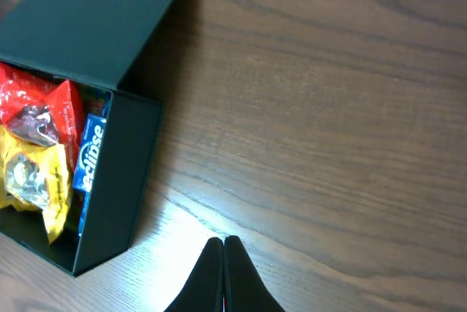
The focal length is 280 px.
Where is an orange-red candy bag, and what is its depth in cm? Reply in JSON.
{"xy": [35, 105], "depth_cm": 30.1}
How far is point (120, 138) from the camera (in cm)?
26.7
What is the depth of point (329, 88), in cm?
25.6
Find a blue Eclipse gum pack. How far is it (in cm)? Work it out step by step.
Pixel: (94, 129)
Opposite edges: (80, 190), (97, 116)
Apparent size = √((97 - 80)² + (190 - 116)²) = 76 px
Actual size ≈ 7.5 cm
Distance = focal length · actual size / apparent size = 280 · 7.5 / 76 = 27.6 cm
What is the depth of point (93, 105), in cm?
31.2
